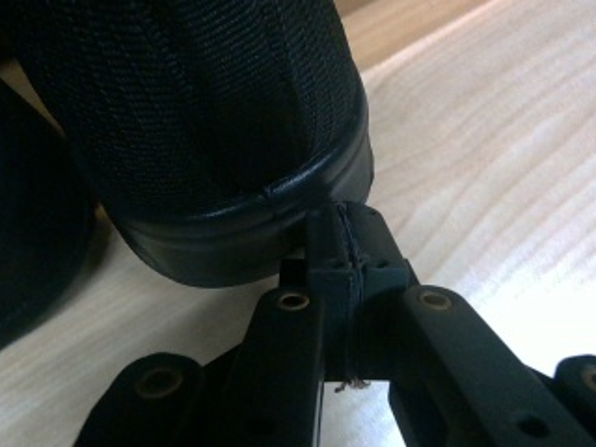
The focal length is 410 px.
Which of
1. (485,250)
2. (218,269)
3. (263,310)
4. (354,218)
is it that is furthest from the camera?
(485,250)

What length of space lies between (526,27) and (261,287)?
0.16 meters

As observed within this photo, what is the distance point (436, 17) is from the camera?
0.17 m

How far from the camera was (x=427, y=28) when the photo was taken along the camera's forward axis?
171mm

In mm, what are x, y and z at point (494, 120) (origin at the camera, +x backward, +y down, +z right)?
(-159, -41, 78)

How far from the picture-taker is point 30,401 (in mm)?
127

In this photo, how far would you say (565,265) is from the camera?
0.14 meters

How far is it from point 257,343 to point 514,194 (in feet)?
0.41

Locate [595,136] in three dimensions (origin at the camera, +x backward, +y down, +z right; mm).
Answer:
(-157, -34, 117)

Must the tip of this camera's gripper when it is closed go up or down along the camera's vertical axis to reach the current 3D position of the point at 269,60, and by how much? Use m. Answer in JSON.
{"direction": "up", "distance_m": 0.045}

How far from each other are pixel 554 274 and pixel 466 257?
0.101 feet

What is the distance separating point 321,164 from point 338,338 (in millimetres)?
39

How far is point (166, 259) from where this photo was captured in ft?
0.40

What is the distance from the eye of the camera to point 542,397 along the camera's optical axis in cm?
5.1

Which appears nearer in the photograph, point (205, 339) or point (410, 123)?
point (205, 339)

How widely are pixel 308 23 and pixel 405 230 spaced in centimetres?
7.9

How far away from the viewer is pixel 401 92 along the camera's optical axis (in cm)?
16.3

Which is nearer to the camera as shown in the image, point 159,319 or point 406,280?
point 406,280

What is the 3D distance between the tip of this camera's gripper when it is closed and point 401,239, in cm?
4.0

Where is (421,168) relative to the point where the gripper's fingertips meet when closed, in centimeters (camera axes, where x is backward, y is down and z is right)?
(-3.9, -2.8, 3.6)

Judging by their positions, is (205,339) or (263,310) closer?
(263,310)

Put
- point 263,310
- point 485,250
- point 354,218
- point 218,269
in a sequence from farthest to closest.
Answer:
point 485,250, point 218,269, point 354,218, point 263,310

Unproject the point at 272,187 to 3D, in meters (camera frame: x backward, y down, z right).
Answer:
(-0.093, -0.008, -0.006)

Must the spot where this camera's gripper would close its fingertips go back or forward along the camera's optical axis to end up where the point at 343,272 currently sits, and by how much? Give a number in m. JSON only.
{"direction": "back", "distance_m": 0.035}

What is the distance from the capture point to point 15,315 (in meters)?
0.11

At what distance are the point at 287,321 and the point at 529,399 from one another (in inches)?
1.43

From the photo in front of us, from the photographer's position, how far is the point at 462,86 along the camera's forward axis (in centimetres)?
16.4
